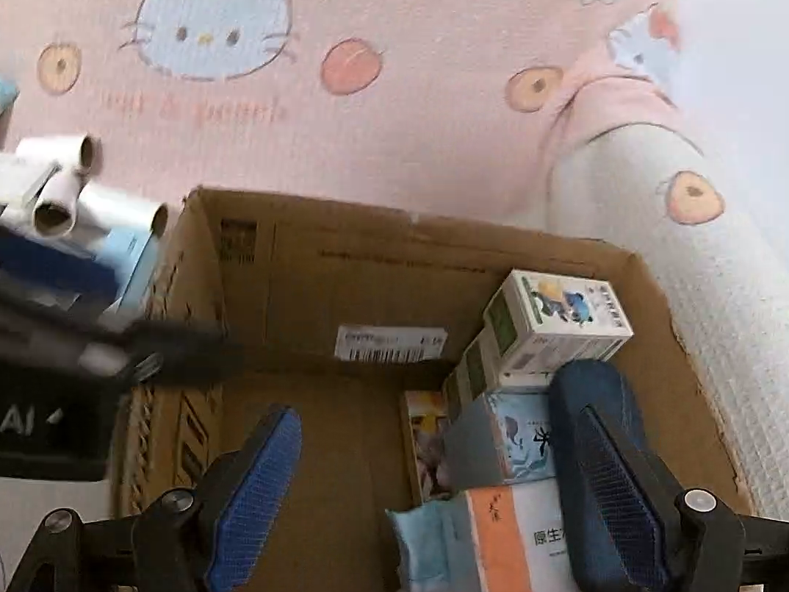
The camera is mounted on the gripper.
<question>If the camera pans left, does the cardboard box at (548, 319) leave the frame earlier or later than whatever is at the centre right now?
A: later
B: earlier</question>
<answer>B: earlier</answer>
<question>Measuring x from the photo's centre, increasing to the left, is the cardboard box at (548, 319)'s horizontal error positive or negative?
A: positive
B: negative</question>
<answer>B: negative</answer>
